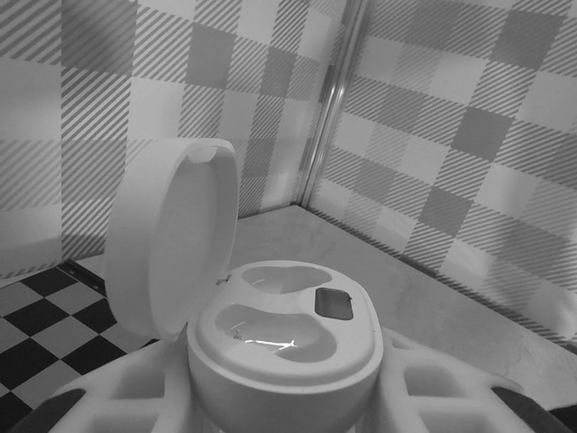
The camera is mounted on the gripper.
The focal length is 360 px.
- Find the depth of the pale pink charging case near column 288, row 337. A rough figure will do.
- 3 inches
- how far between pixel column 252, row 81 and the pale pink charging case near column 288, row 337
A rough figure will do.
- 26 inches
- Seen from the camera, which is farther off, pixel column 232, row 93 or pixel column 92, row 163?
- pixel column 232, row 93
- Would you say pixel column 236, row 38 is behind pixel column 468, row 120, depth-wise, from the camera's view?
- nope
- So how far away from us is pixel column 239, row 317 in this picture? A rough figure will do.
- 3 inches
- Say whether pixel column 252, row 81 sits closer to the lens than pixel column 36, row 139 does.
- nope
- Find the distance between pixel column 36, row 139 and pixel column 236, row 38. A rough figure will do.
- 13 inches
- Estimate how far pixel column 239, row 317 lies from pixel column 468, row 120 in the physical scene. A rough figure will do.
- 31 inches
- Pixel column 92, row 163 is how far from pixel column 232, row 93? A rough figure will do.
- 11 inches
